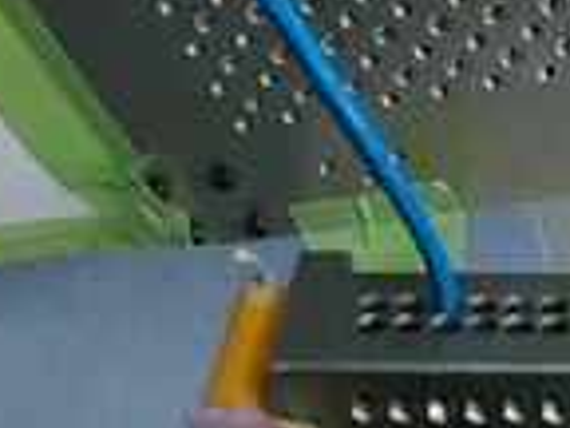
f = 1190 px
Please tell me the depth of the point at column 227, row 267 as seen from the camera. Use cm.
around 66.3 cm

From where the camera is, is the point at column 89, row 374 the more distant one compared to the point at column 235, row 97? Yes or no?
yes

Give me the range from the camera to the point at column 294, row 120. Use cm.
around 45.6 cm

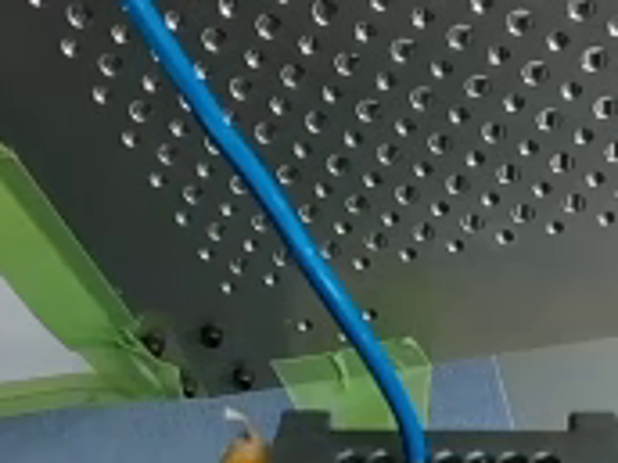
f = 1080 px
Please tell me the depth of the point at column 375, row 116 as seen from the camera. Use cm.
around 38.9 cm

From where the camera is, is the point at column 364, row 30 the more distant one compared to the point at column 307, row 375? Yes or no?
no

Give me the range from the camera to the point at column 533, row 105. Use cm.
around 37.2 cm

